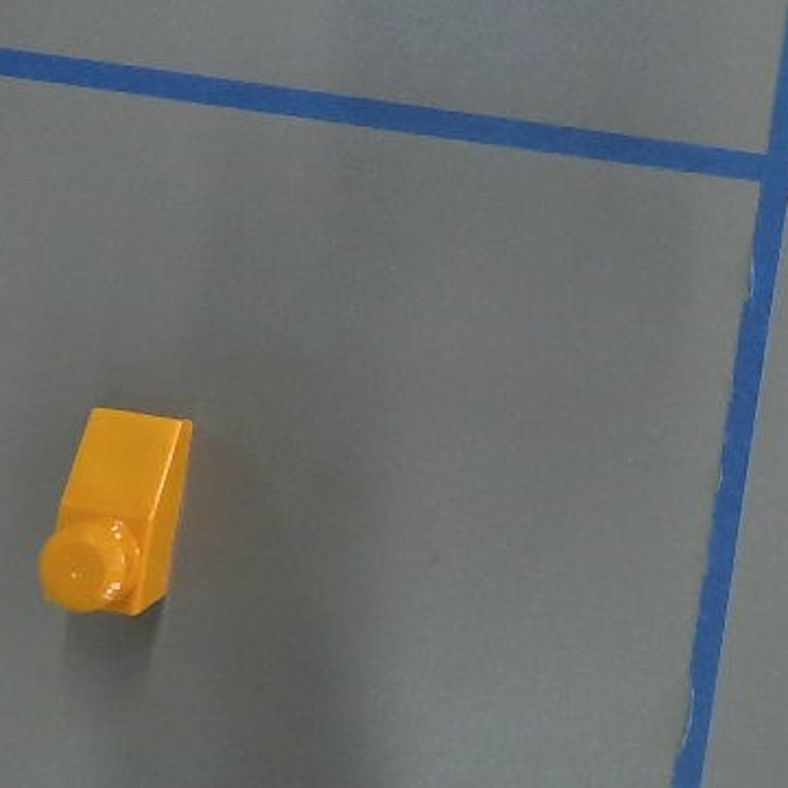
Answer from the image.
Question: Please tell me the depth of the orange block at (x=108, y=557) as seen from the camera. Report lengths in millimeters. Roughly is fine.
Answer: 307 millimeters

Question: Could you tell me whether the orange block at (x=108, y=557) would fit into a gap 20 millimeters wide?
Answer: no

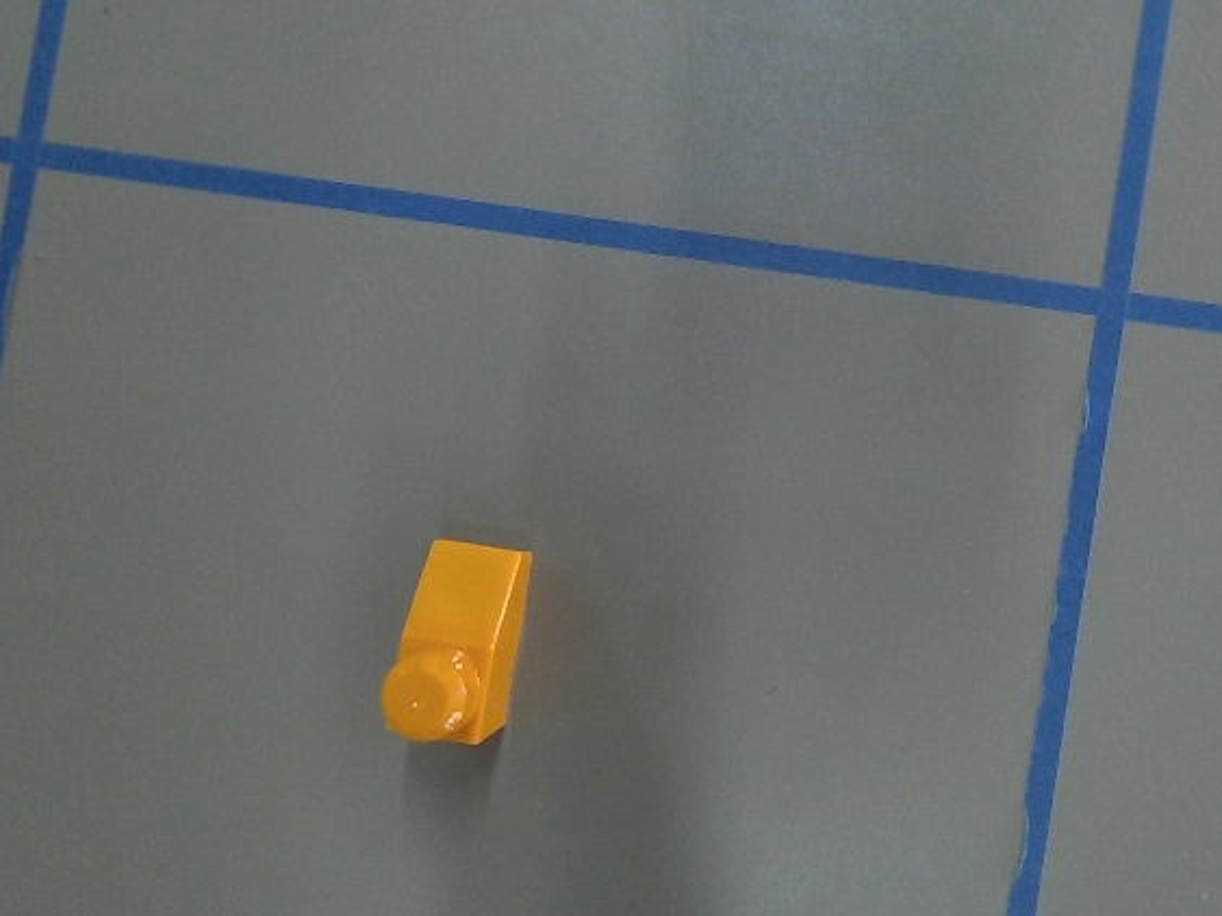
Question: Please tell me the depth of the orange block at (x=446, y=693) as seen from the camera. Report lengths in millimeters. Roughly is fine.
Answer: 308 millimeters

